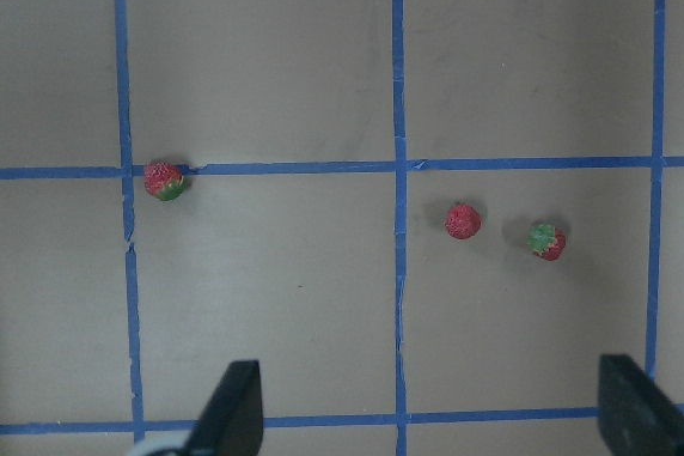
**Which vertical adjustment, up or down in the camera picture, aims the jaws straight at the strawberry at (165, 181)?
[a] up
[b] down**
[a]

**how far till the fingertips are even with the strawberry at (165, 181)
[a] 22.1 inches
[b] 6.7 inches
[c] 3.6 inches
[d] 12.1 inches**
[d]

**how much do we shift the wrist sideways to center the fingers on the strawberry at (165, 181)
[a] 7.9 inches left
[b] 7.9 inches right**
[a]

